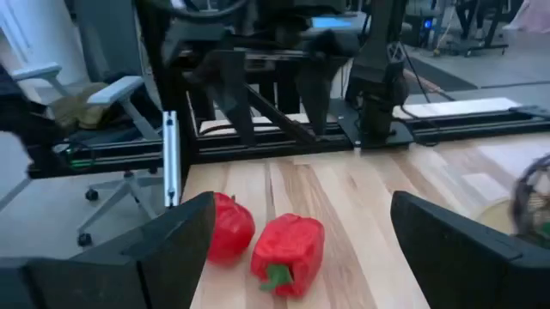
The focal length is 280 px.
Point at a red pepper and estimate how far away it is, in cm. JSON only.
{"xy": [287, 254], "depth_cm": 26.4}
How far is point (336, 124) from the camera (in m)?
0.582
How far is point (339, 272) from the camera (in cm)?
31.6
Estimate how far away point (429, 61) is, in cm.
378.1
